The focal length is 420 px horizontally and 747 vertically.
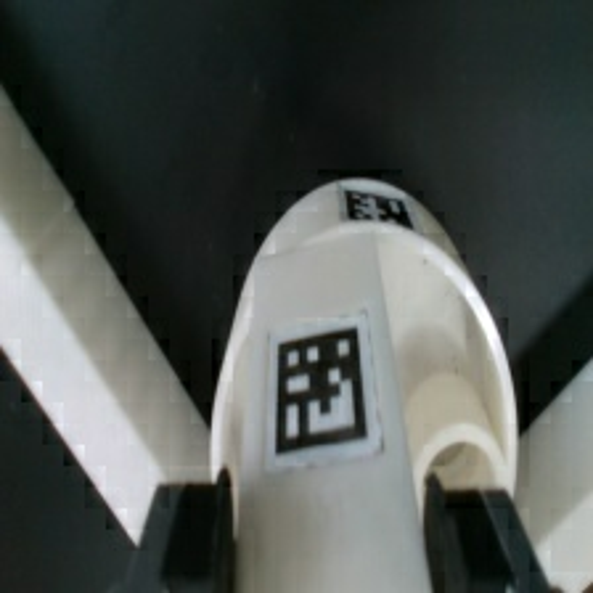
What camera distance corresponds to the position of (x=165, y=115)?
147 millimetres

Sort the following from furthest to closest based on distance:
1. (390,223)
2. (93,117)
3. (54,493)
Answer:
(54,493), (93,117), (390,223)

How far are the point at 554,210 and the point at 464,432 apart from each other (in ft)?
0.193

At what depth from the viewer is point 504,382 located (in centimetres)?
13.3

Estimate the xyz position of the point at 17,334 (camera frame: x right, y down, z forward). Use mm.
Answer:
(-88, 8, 130)

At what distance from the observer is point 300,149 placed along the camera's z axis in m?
0.148

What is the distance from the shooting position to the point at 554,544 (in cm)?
14.6

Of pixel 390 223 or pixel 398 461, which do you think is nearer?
pixel 398 461

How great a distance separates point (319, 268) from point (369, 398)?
3.3 centimetres

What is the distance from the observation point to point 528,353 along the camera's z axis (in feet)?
0.538

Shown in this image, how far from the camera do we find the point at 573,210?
0.152 metres

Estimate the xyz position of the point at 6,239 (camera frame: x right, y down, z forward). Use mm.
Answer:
(-87, -9, 124)

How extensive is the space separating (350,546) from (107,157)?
0.393 feet

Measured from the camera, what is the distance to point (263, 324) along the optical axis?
0.365 feet

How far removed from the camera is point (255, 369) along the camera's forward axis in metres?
0.104

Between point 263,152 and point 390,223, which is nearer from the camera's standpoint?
point 390,223

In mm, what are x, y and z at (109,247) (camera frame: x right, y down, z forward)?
(-71, -9, 157)

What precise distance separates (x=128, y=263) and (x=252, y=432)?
0.285 feet

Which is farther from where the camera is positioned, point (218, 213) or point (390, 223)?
point (218, 213)

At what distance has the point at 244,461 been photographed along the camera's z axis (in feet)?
0.299

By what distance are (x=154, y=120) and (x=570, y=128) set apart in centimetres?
14.5

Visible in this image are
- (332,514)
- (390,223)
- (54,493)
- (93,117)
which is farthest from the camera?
(54,493)

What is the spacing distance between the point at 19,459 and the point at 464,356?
182mm
